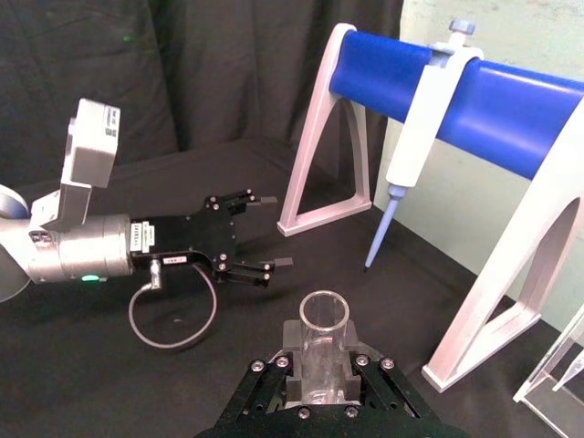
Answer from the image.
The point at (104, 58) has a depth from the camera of 23 inches.
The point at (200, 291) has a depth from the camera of 17 inches.
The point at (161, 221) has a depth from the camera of 14 inches.
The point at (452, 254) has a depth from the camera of 34 inches.
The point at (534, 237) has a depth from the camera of 10 inches.
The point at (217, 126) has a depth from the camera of 30 inches.
